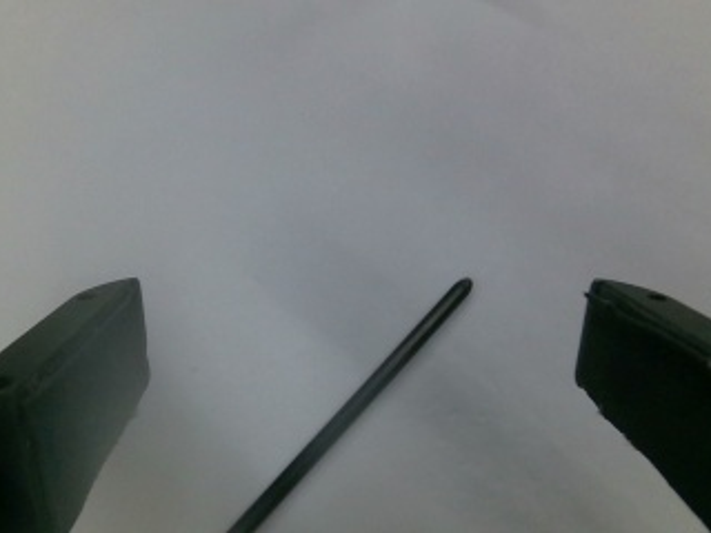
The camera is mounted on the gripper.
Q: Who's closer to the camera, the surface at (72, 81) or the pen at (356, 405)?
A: pen at (356, 405)
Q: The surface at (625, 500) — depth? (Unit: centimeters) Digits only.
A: 14.0
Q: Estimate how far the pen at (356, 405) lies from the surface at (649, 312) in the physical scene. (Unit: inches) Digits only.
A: 3.6
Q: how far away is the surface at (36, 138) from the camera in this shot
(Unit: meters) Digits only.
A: 0.194
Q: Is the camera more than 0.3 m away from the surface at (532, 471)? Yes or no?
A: no
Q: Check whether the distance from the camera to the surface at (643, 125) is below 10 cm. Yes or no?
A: no
